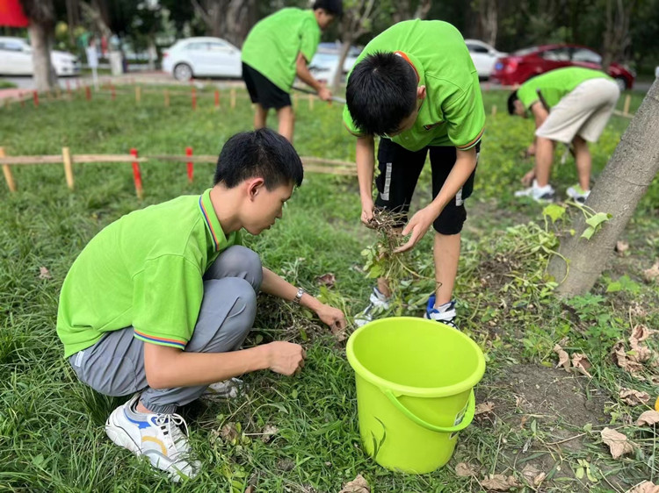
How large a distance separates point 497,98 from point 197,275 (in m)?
11.7

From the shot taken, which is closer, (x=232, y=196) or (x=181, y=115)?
(x=232, y=196)

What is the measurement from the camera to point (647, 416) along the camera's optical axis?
1.87m

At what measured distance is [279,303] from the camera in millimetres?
2412

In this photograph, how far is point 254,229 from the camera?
1708mm

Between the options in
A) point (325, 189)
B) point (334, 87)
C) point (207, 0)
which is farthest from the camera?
point (207, 0)

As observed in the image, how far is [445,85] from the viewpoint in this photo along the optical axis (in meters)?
1.85

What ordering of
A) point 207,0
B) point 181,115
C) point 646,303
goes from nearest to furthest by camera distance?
point 646,303 → point 181,115 → point 207,0

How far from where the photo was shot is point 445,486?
1.67 metres

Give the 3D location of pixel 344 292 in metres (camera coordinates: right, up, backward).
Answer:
(0.09, -0.27, -2.79)

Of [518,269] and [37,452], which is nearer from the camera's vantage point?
[37,452]

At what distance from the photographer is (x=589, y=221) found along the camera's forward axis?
8.12 ft

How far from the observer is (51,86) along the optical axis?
35.9ft

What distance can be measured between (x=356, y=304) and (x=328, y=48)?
16.6m

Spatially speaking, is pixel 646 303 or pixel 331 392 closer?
pixel 331 392

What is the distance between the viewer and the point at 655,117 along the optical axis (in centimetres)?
236

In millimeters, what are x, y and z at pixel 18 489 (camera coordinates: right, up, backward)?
(-1027, -806, -1598)

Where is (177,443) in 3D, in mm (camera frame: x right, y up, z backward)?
(-544, -707, -1733)

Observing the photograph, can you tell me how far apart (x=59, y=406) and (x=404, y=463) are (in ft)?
4.47

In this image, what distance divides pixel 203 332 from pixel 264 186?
540mm

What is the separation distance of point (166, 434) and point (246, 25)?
21.1 metres

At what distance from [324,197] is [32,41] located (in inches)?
382

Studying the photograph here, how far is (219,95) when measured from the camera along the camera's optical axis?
11047mm
